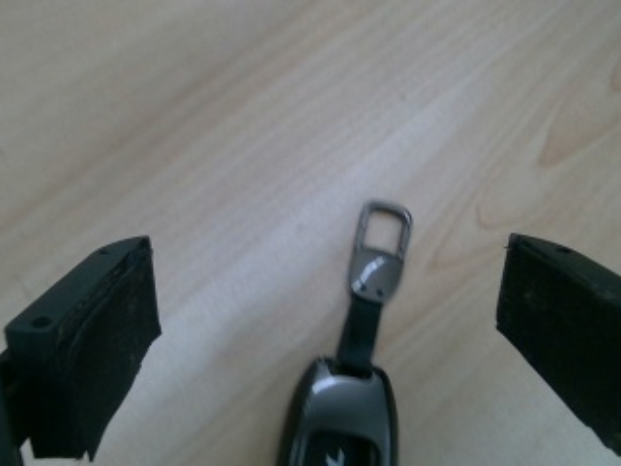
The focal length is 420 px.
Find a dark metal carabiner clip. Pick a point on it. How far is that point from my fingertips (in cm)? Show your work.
Where the fingertips would meet: pixel (319, 261), depth ≈ 11.4 cm
Dark metal carabiner clip: pixel (375, 266), depth ≈ 17.2 cm
Forward = object depth - fingertip depth = 17.2 - 11.4 = 5.8 cm
Right of the fingertips ≈ 2.8 cm
Down from the fingertips ≈ 0.6 cm
Straight-line distance = √(forward² + right² + down²) = √(5.8² + 2.8² + 0.6²) = 6.5 cm
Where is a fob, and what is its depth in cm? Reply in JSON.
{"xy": [342, 420], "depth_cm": 14.2}
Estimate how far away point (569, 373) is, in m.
0.08
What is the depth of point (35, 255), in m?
0.18
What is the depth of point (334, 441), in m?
0.14
